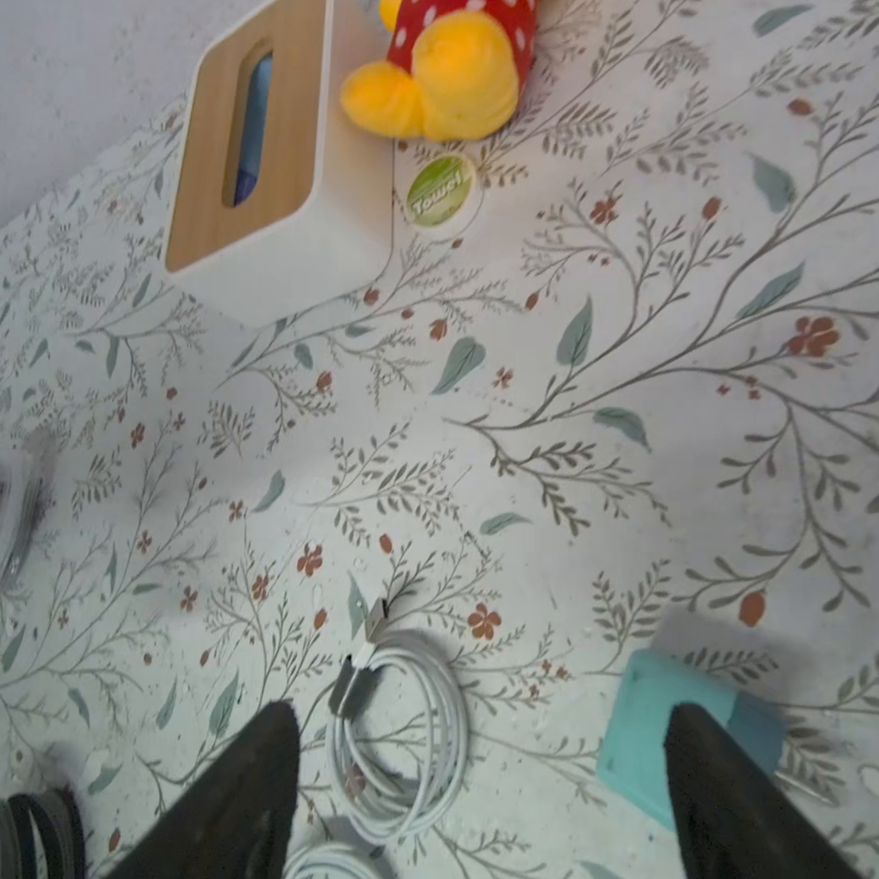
### Is the gripper's aim off the green round puck at (439, 188) by no more than 2 inches?
No

### Tell me whether the teal adapter at (643, 734) is left or right of the end effector.
right

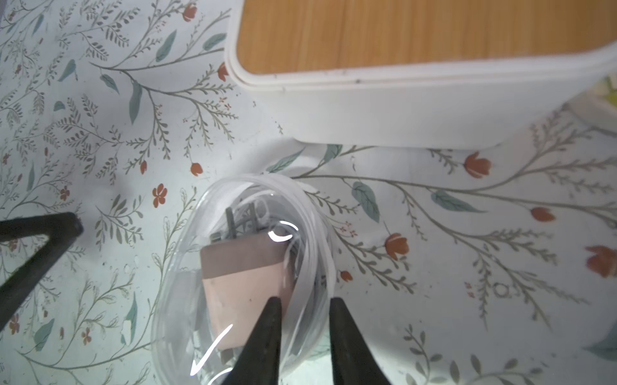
### Tell me whether the pale pink cube plug adapter at (240, 277) is left or right of the end effector.
left

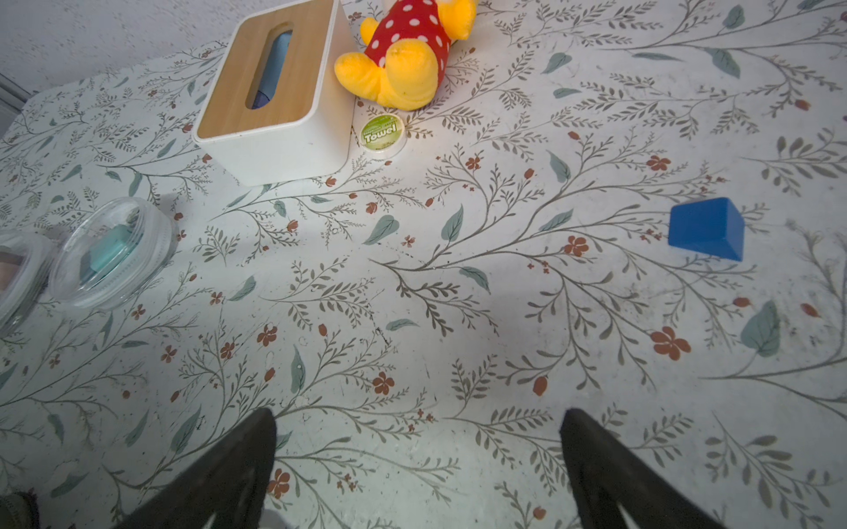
### Tell me whether the dark blue block at (706, 229) is left or right of the end effector.
right

